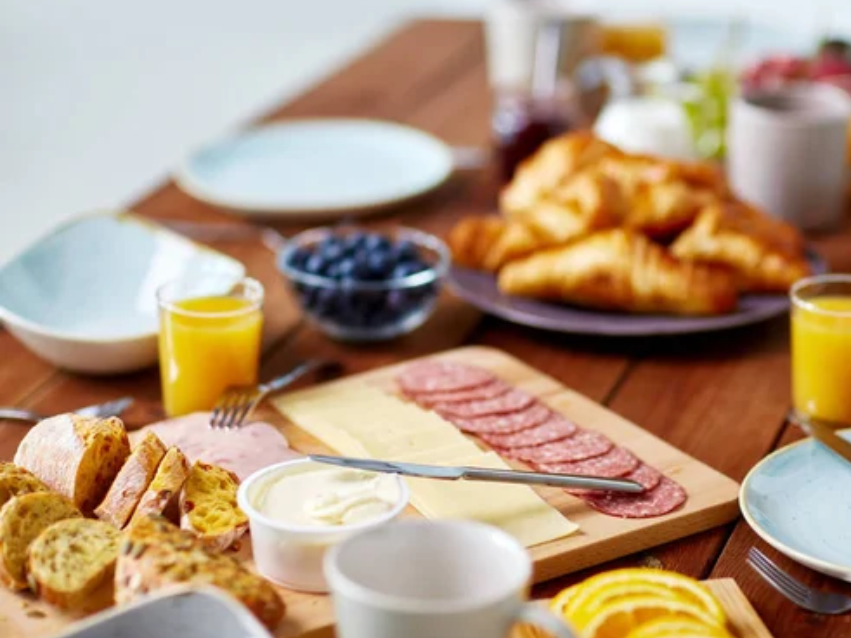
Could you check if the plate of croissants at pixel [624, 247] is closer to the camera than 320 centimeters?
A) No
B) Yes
B) Yes
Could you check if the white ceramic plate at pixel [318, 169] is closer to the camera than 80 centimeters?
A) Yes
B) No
B) No
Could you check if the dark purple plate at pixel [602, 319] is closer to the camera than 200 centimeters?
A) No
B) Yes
B) Yes
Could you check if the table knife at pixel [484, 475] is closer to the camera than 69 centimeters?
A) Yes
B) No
B) No
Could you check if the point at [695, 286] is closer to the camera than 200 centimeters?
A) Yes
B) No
A) Yes
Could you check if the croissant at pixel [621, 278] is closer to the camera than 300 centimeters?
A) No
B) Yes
B) Yes
